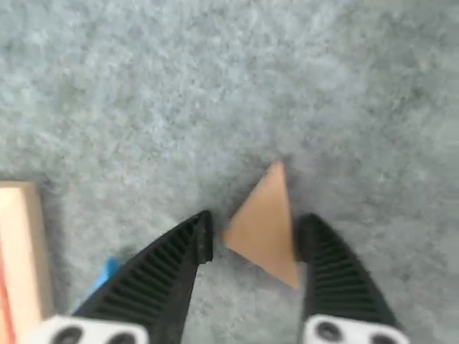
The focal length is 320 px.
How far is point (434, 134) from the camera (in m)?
0.137
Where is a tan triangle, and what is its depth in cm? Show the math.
Pixel: (259, 233)
Opposite edges: (223, 232), (291, 224)
Size in the image = sqrt((291 - 223)**2 + (232 - 224)**2) = 68 px
True size ~ 2.9 cm
Depth = focal length * true size / size in the image = 320 * 2.9 / 68 = 13.6 cm
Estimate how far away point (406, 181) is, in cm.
14.1
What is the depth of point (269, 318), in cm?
15.1
